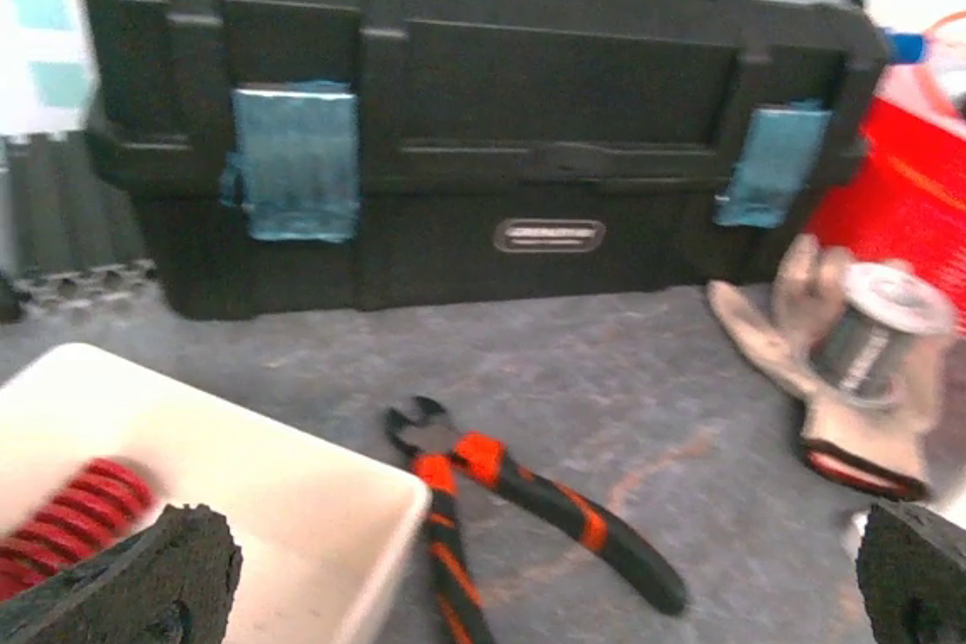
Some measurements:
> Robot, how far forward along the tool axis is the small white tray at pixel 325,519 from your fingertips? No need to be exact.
118 mm.
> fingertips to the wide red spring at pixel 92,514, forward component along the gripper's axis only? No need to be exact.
113 mm.
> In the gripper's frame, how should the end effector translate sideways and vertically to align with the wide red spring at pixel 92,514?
170 mm to the left / 88 mm down.
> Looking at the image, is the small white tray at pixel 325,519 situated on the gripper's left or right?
Left.
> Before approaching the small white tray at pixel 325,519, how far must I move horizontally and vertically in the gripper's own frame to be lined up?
86 mm to the left / 93 mm down.
